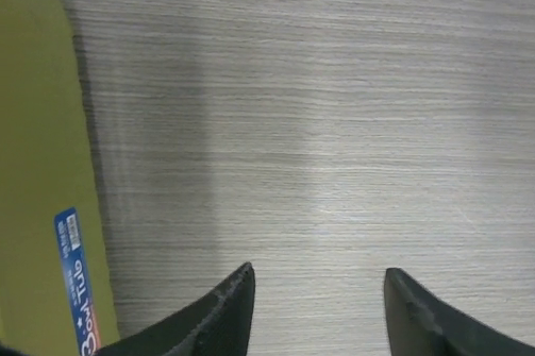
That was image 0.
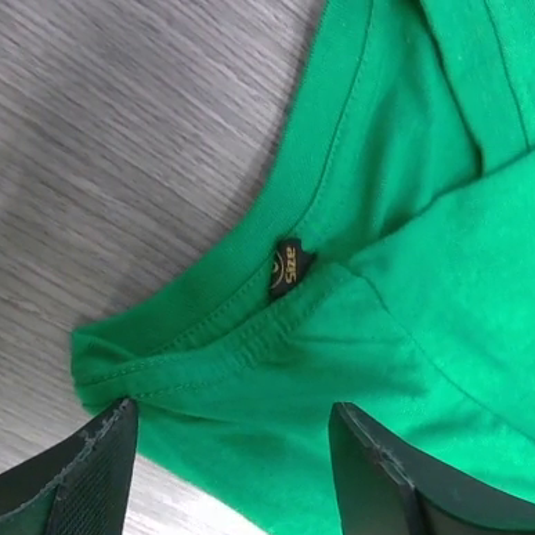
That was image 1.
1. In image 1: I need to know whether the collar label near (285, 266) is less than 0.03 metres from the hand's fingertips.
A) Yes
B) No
B)
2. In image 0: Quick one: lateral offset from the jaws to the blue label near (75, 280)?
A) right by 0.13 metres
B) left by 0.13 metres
B)
